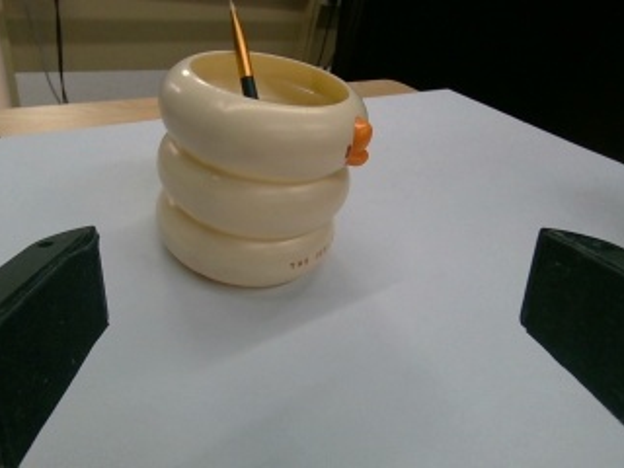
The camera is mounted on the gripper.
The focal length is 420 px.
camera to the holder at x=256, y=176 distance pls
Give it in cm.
18.4

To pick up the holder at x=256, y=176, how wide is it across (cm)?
9.6

